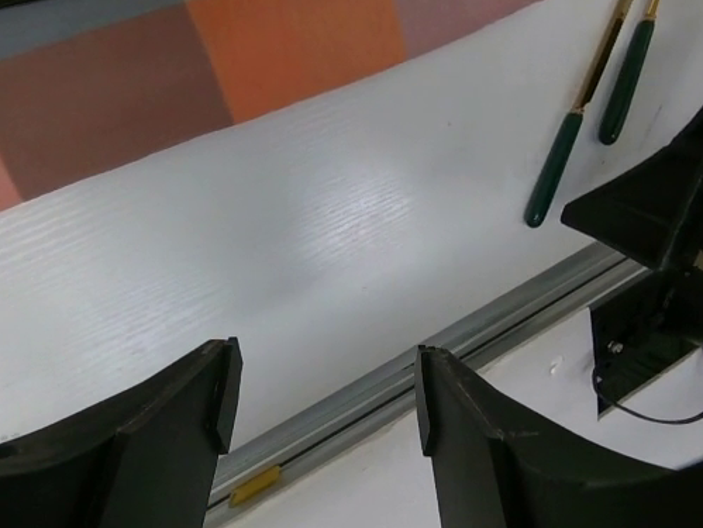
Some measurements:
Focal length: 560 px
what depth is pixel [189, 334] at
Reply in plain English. From the viewpoint of this photo, pixel [189, 334] is 31.8 cm away.
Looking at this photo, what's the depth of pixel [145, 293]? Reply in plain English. Looking through the camera, pixel [145, 293] is about 30.1 cm away.
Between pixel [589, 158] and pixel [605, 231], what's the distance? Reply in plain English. The straight-line distance between pixel [589, 158] and pixel [605, 231] is 10.7 cm.
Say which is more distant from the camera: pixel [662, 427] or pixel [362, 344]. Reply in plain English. Of pixel [662, 427] and pixel [362, 344], the one sitting further away is pixel [662, 427].
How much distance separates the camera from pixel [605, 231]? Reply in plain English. The distance from the camera to pixel [605, 231] is 32.3 cm.
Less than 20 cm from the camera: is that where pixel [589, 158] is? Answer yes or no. No
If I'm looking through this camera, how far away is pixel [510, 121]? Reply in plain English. Pixel [510, 121] has a depth from the camera of 37.0 cm.
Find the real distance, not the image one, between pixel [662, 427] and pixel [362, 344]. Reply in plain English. Pixel [662, 427] and pixel [362, 344] sit about 37.9 cm from each other.
